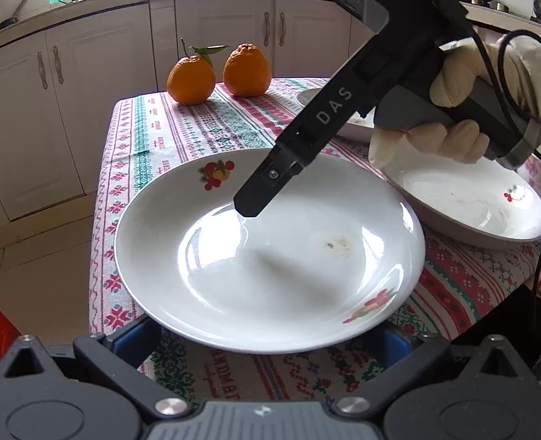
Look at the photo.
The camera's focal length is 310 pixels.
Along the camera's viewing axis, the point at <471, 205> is 9.8 inches out.
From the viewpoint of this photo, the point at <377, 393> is 2.4 inches away.
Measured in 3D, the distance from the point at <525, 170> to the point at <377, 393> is 14.7 inches.
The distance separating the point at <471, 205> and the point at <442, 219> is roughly 3.9 inches.
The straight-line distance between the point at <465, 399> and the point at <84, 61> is 46.4 inches.
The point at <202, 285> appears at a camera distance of 6.6 inches.
